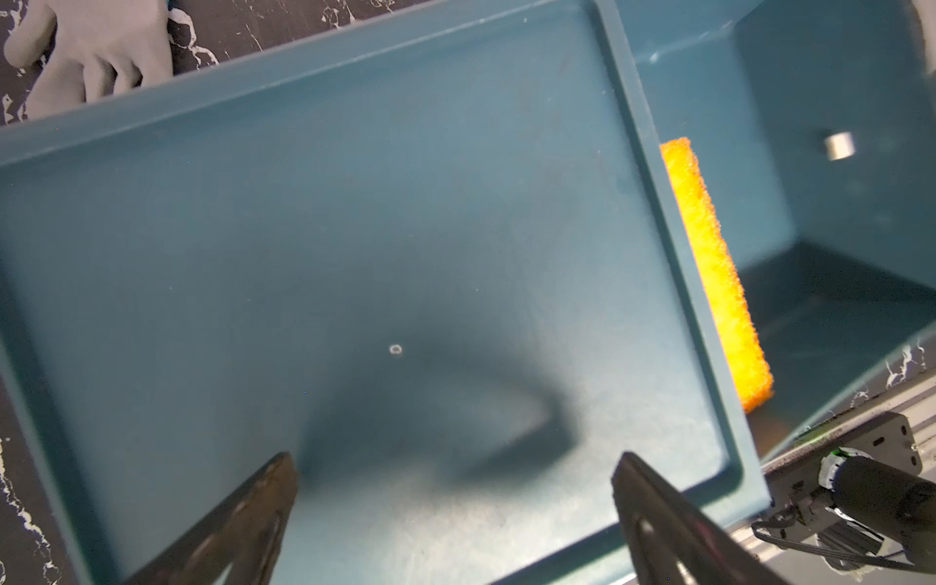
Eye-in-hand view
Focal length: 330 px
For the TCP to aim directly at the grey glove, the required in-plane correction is 28.9 centimetres left and 13.9 centimetres up.
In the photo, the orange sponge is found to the right of the gripper.
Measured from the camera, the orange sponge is 14.9 centimetres away.
